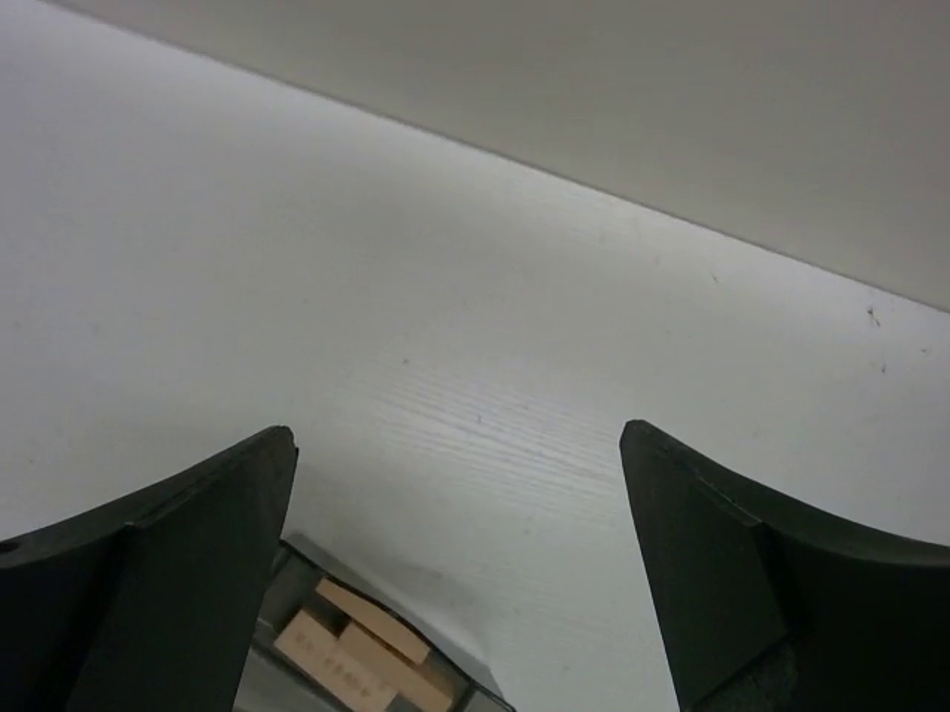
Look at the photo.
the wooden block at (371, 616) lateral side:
left
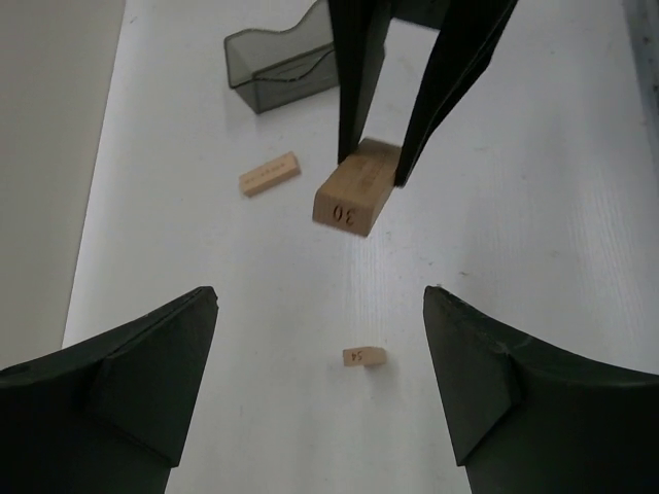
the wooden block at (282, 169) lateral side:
left
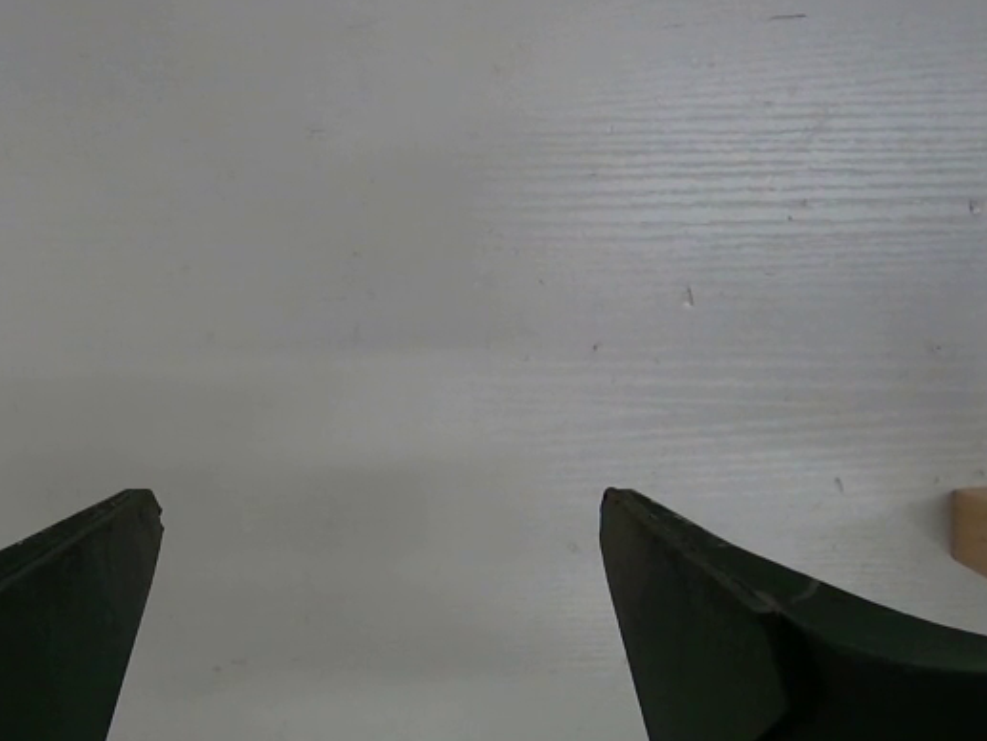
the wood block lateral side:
right
